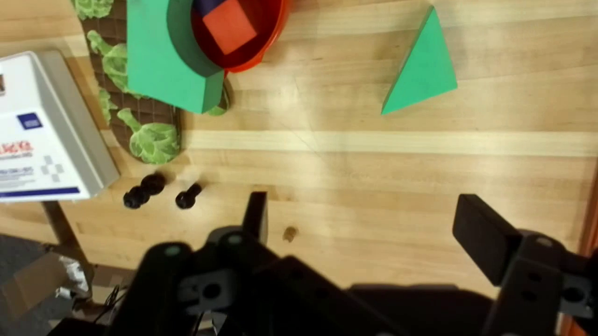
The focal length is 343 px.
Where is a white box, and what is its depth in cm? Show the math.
Pixel: (45, 131)
Endpoints: (56, 51), (59, 200)
Apparent size = √((59 − 56)² + (200 − 51)²) = 149 px
Real size ≈ 21.1 cm
Depth = focal length × real size / apparent size = 343 × 21.1 / 149 = 48.6 cm
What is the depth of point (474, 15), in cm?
31.3
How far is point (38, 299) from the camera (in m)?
2.013
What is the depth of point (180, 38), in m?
0.292
